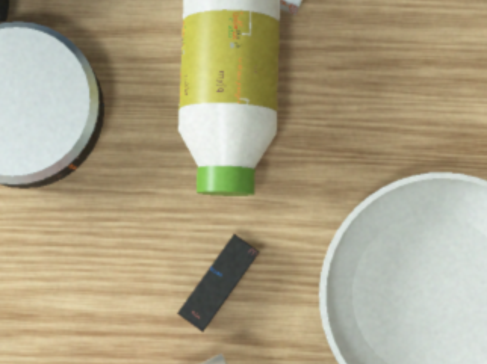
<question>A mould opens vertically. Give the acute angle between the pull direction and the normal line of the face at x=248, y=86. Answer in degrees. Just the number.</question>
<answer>22</answer>
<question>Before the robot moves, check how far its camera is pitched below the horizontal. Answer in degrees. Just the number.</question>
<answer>84</answer>
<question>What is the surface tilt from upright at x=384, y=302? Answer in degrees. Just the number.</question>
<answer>90</answer>
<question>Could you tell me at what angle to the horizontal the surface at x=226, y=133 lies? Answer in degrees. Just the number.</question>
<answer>31</answer>
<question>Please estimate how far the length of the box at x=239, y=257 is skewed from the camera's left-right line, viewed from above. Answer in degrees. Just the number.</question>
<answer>54</answer>
